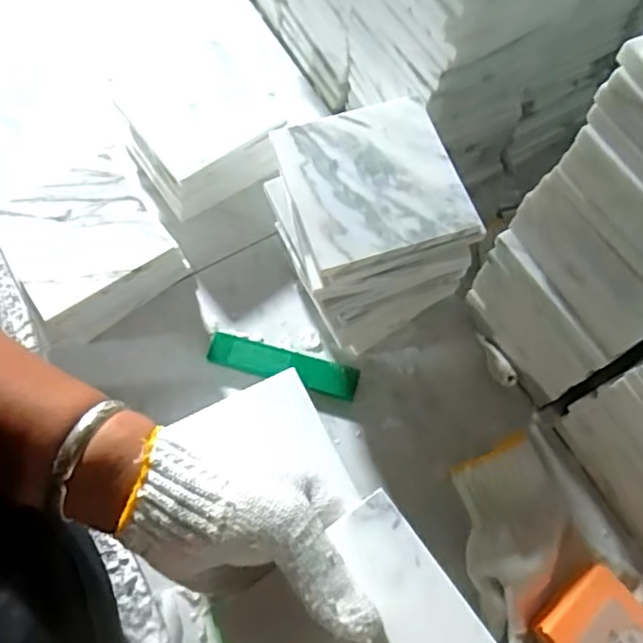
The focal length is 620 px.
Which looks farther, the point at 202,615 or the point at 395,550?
the point at 202,615

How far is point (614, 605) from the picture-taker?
38.6 cm

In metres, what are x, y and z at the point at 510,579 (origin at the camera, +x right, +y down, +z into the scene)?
(0.117, 0.161, 0.389)

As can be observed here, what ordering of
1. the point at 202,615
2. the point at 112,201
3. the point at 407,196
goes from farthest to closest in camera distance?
the point at 112,201 > the point at 202,615 > the point at 407,196

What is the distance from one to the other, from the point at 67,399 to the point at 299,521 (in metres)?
0.127

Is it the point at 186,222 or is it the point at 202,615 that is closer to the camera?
the point at 202,615

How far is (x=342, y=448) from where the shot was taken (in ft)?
1.503

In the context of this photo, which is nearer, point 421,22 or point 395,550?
point 395,550

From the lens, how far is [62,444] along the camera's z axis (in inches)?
11.59

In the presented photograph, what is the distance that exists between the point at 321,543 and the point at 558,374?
0.725 feet

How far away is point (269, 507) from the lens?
0.286 meters

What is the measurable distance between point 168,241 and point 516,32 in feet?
0.893

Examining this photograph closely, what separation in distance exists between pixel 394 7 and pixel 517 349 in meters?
0.253

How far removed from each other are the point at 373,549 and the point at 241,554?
6.5 centimetres

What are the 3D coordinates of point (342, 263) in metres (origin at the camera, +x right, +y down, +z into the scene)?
(0.012, -0.034, 0.359)

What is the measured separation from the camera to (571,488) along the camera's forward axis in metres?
0.448

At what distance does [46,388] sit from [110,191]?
20.5cm

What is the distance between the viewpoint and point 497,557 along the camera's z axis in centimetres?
39.0

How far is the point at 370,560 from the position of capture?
303 millimetres

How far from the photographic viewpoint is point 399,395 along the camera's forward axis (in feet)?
1.549

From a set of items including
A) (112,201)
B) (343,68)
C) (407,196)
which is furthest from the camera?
(343,68)

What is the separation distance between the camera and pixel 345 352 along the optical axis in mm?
477

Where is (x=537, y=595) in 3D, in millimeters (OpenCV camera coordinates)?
(137, 173, 394)
